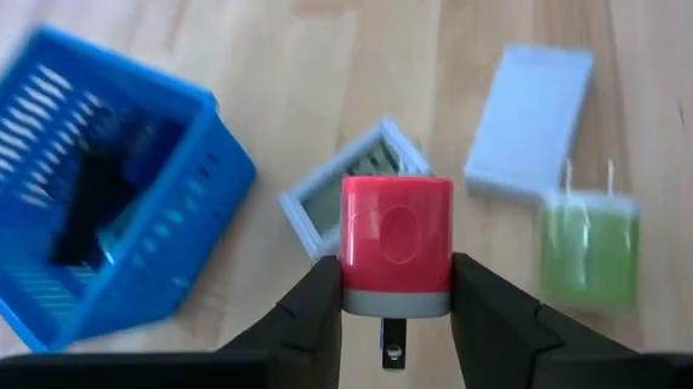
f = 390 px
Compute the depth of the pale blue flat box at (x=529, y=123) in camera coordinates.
Close to 145 mm.

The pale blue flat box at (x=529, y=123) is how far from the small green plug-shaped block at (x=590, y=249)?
Best guess: 54 mm.

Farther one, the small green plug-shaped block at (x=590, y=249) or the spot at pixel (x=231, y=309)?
The spot at pixel (x=231, y=309) is further.

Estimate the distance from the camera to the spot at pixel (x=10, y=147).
Maybe 226 mm.

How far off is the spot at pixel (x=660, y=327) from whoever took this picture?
Approximately 124 mm.

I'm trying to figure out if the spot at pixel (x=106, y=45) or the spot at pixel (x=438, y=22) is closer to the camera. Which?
Should be the spot at pixel (x=438, y=22).

